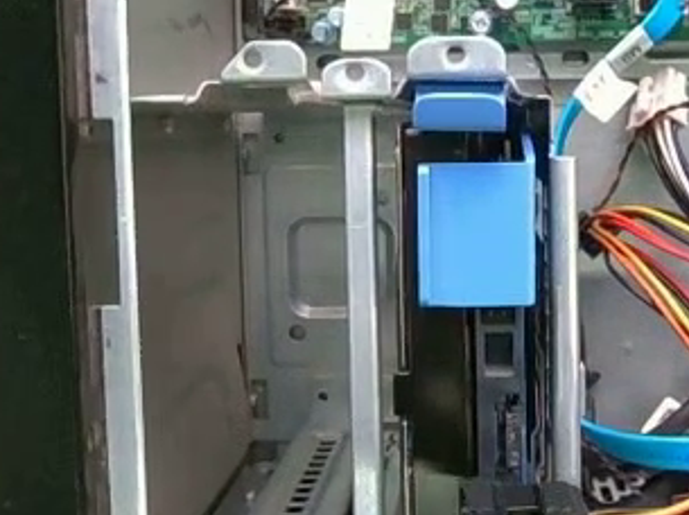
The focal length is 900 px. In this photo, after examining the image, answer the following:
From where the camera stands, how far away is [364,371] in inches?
6.69

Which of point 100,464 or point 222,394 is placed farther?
point 222,394

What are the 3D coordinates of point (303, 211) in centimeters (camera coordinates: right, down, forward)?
(-1.4, -1.7, 32.3)

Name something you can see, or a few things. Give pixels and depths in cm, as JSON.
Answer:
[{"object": "disk", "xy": [480, 299], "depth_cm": 16.1}]

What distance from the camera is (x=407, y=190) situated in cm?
16.2

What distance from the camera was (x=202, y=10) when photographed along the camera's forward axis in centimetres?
27.5

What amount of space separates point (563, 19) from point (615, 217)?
0.072m

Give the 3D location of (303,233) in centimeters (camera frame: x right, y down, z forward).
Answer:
(-1.4, -0.9, 32.4)

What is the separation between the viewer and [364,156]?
0.534 feet

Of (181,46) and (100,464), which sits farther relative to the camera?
(181,46)

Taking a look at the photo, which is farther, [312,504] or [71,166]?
[312,504]

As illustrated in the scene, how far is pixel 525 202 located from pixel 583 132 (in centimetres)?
15.2

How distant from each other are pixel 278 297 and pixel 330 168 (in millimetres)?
50

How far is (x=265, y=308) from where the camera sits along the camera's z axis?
1.081 feet

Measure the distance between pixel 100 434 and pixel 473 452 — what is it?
0.217 ft

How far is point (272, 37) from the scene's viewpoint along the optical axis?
0.988ft

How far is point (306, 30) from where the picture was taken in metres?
0.297

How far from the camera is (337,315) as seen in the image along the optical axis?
0.327 m
